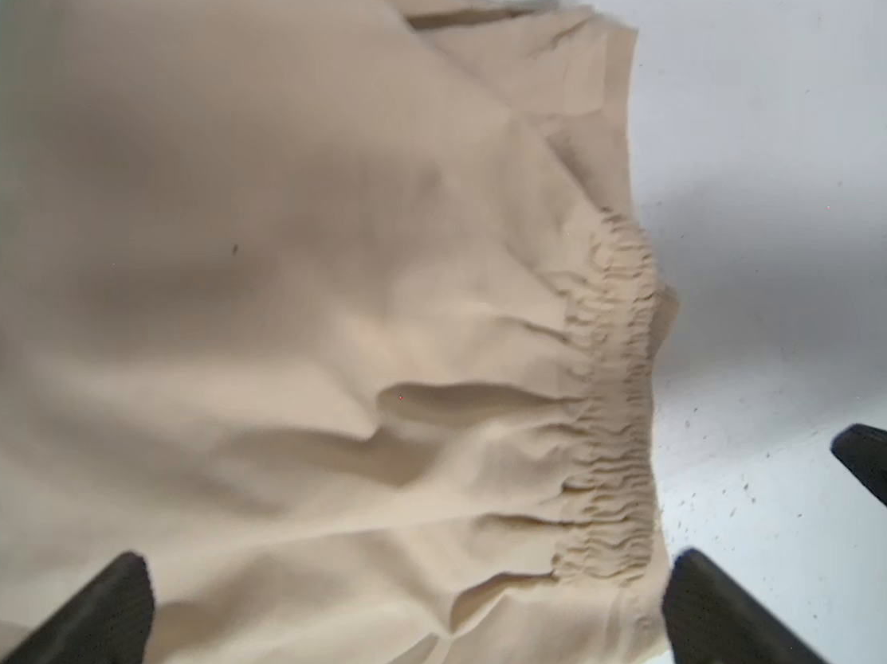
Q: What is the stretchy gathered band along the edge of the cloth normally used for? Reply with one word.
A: Fitting
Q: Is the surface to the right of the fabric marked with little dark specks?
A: Yes, it is speckled.
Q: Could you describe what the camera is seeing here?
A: A piece of beige fabric with folds and a gathered, elastic-looking edge lies on a pale surface scattered with small dark specks. Dark, blurry tips show at the bottom left and bottom right, and another dark object pokes in from the right side.
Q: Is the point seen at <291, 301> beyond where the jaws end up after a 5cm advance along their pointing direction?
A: yes
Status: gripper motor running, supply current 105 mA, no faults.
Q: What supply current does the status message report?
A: The status message reports a supply current of 105 mA.
